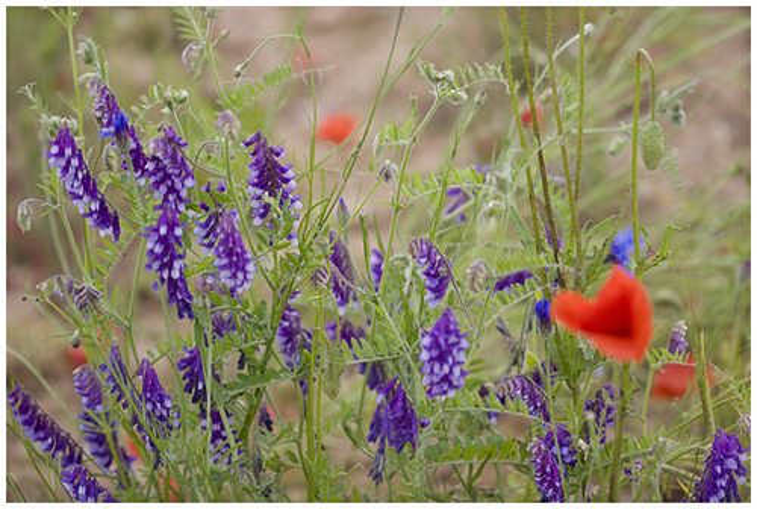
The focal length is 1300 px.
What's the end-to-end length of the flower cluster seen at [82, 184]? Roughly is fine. 5 centimeters
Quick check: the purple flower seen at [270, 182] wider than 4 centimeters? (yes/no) no
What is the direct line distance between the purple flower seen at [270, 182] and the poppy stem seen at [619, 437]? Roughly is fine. 18 centimeters
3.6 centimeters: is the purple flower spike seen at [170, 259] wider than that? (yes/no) no
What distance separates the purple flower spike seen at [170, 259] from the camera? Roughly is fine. 52 centimeters
